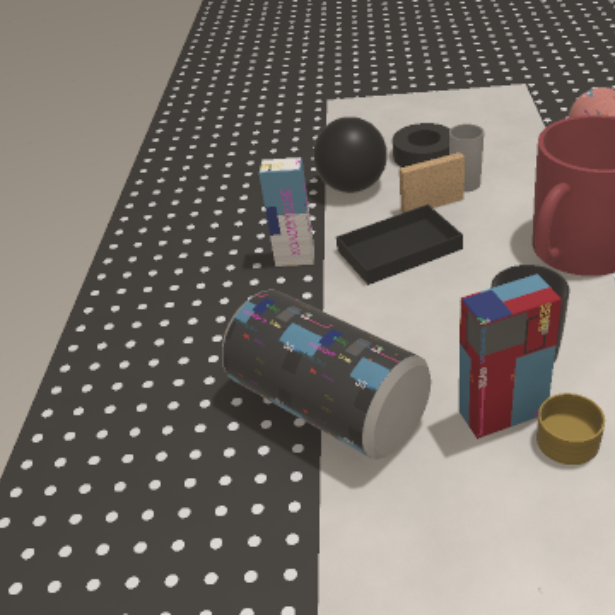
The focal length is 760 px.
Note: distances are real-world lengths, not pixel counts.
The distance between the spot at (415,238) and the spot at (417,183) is 49 millimeters.
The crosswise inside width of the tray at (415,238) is 51 millimeters.
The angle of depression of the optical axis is 39 deg.
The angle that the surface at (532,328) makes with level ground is 90 deg.
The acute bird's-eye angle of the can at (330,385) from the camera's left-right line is 41 deg.
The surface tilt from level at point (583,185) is 89 deg.
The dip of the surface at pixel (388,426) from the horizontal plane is 90 deg.
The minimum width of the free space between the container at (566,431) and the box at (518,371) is 4 millimeters.
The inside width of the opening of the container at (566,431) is 35 millimeters.
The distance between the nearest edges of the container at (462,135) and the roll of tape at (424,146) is 22 millimeters.
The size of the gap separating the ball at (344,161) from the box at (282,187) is 69 millimeters.
